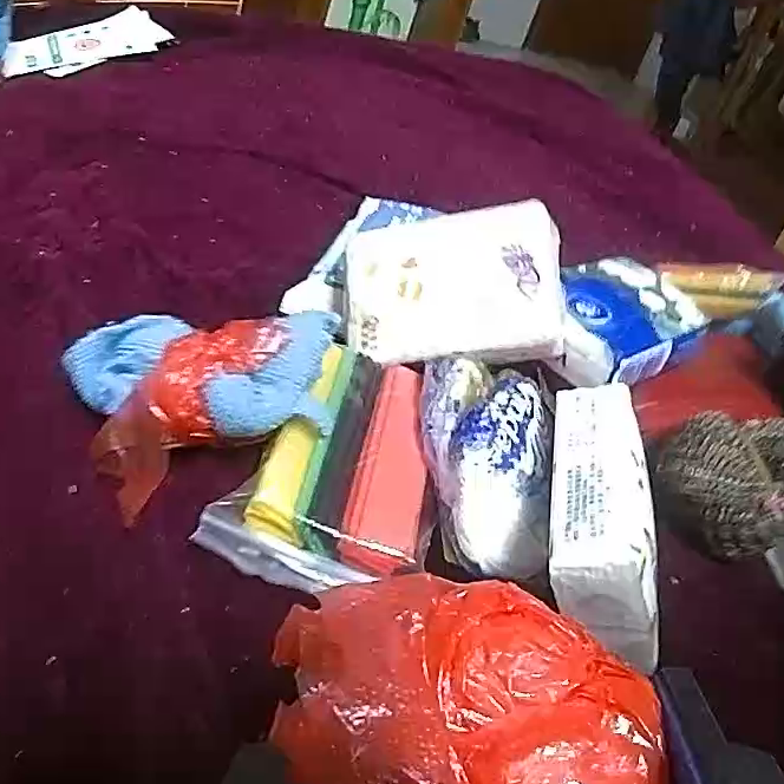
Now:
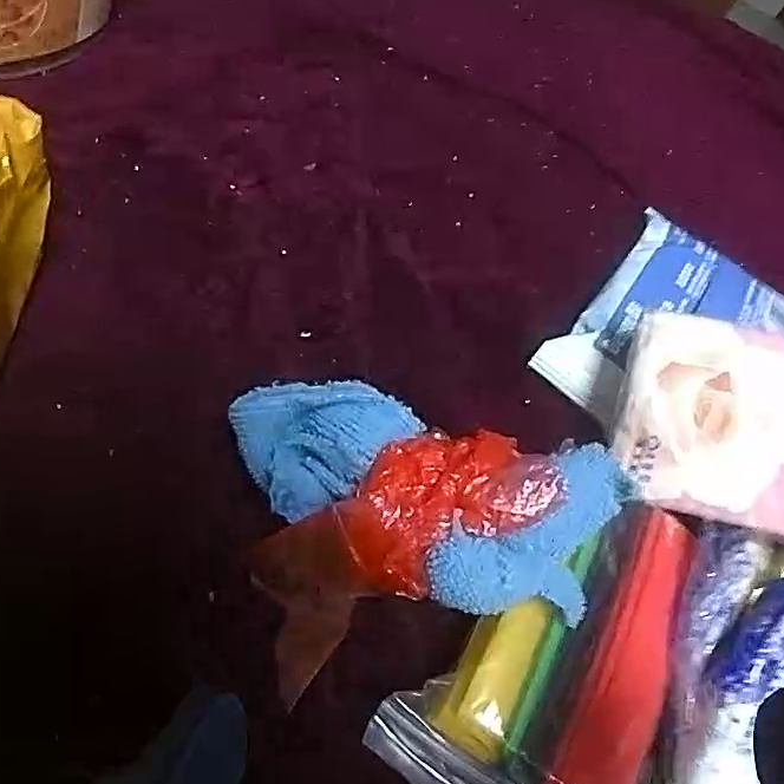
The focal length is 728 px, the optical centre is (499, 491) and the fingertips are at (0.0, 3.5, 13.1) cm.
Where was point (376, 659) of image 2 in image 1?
[193, 492]
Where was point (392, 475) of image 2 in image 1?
[172, 355]
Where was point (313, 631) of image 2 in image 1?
[141, 477]
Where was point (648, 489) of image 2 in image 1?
[378, 353]
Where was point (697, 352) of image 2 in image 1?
[389, 251]
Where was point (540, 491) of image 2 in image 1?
[272, 337]
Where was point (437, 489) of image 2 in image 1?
[202, 354]
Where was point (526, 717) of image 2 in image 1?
[307, 499]
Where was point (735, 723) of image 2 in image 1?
[474, 466]
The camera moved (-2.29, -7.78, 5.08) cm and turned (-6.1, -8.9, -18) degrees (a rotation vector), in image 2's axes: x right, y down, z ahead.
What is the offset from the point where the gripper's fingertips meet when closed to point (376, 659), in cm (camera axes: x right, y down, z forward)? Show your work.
Same point in image 1: (193, 492)
Lens distortion: large, but it has little effect on this depth
With the camera's turn undone = (193, 492) rotated by (6.1, 8.9, 18) degrees = (340, 343)
Disparity in y = 343 − 659 = -316 px
Pixels from centre = 343 − 491 = -148 px
Depth = (focal length × move down − pixels from centre × move ahead) / disparity = (728 × (-7.78) − (-148) × 5.08) / (-316) = (-5663.84 − (-751.84)) / (-316) = -4912 / (-316) = 15.5 cm
Right of the camera = (x − centre x) × depth / focal length = (376 − 499) × 15.5 / 728 = -2.6 cm
Down from the camera = (y − centre y) × depth / focal length = (659 − 491) × 15.5 / 728 = 3.6 cm
From the fingertips = (right, down, depth) − fingertips = (-2.6, 3.6, 15.5) − (0.0, 3.5, 13.1) = (-2.6, 0.1, 2.4) cm
If I closed now, would that point be between the fingertips? no
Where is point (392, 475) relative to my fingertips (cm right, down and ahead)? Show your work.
Same point in image 1: (172, 355)
Lens distortion: too large to triangulate
Depth by eye ≈ 14.3 cm
Right of the camera = (x − centre x) × depth / focal length = (392 − 499) × 14.3 / 728 = -2.1 cm
Down from the camera = (y − centre y) × depth / focal length = (475 − 491) × 14.3 / 728 = -0.3 cm
From the fingertips = (right, down, depth) − fingertips = (-2.1, -0.3, 14.3) − (0.0, 3.5, 13.1) = (-2.1, -3.8, 1.2) cm
If I closed now, would that point be between the fingertips? no
